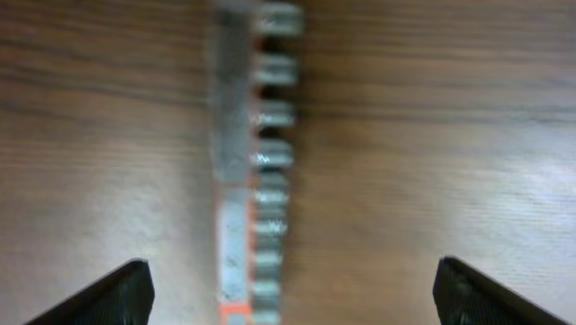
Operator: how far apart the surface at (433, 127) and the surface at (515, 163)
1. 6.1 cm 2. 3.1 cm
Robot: 2.
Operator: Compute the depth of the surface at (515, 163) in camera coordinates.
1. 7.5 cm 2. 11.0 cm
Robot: 2.
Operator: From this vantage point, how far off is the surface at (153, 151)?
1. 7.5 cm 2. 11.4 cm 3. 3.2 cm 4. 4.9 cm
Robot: 2.
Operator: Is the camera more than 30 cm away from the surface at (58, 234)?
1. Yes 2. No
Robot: 2.
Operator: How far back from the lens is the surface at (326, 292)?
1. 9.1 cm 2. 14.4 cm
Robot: 2.
